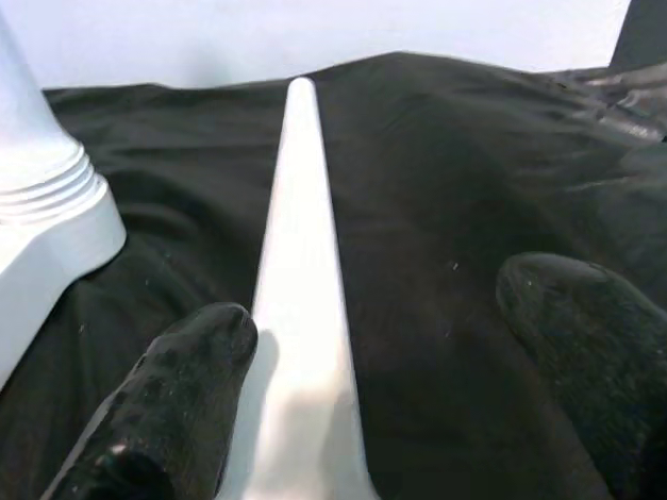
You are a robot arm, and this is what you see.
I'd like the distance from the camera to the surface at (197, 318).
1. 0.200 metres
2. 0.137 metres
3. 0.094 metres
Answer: 3
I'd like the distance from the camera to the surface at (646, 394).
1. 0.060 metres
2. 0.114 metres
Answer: 1
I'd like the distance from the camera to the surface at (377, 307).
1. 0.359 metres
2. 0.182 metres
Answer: 2
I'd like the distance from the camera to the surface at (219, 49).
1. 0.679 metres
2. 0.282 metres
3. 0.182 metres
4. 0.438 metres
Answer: 4
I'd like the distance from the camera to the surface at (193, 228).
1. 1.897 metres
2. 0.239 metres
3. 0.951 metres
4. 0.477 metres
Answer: 2
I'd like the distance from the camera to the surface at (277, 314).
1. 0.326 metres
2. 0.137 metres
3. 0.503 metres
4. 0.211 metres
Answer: 2
